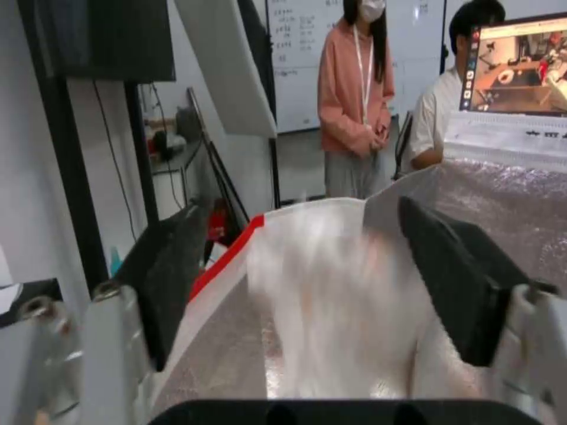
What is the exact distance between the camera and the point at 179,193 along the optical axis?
1788 mm

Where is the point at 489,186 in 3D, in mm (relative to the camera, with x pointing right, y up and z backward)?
(143, 14, -201)

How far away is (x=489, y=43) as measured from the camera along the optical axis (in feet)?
3.484

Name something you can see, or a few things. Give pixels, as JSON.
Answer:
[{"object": "crumpled white tissue", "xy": [331, 295]}, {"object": "white-and-red takeout bag", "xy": [237, 330]}]

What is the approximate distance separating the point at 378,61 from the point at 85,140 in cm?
142.0

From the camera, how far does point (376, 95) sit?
5.129ft

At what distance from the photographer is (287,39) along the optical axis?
100.01 inches

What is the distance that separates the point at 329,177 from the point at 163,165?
1.014m

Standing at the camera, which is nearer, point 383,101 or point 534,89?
point 534,89

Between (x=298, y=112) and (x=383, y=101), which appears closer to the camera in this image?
(x=383, y=101)

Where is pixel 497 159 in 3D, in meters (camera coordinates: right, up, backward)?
(0.149, 0.028, -0.200)

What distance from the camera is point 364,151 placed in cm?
150.3

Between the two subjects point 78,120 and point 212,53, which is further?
point 212,53

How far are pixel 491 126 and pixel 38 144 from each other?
3.027ft

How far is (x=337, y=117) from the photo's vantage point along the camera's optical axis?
152.7cm

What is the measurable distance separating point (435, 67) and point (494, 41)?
1984 mm

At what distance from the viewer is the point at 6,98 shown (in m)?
0.626

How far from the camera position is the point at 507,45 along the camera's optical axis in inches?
40.55
